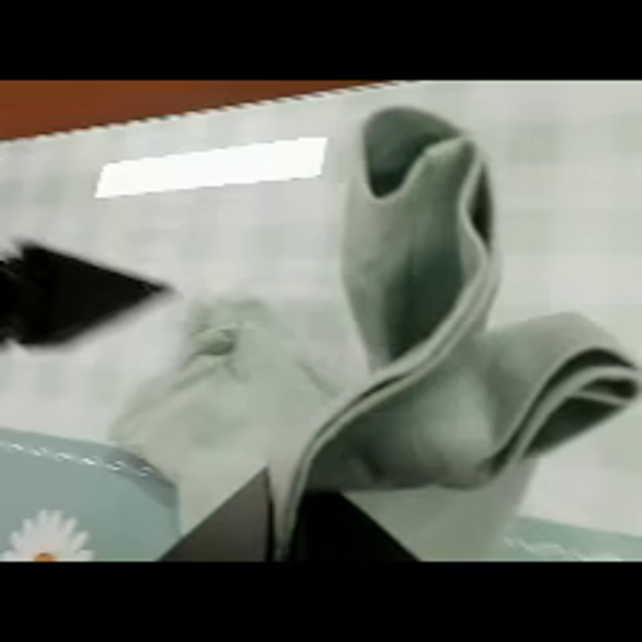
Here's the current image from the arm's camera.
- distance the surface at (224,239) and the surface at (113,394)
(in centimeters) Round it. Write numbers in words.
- nineteen centimetres
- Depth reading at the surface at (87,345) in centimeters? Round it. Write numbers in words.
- sixty-nine centimetres
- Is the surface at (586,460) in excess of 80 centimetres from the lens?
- no
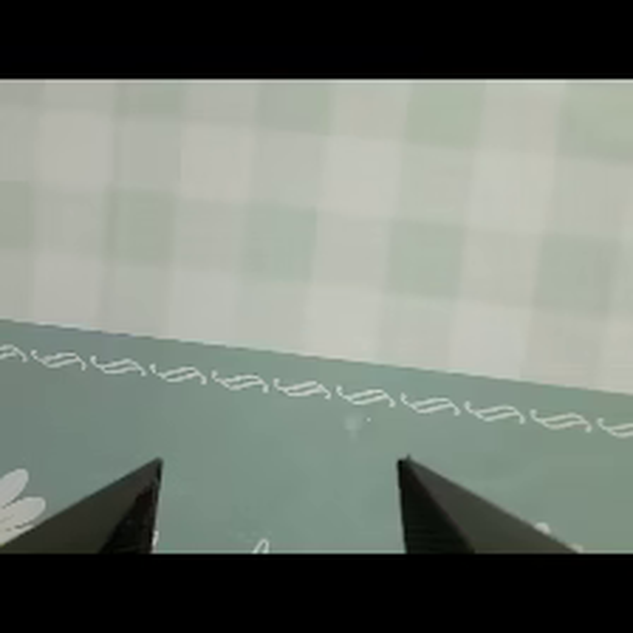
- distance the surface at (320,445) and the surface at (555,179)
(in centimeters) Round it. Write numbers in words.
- nineteen centimetres
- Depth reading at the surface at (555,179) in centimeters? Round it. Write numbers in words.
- thirty-four centimetres
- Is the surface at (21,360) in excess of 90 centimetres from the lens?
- no
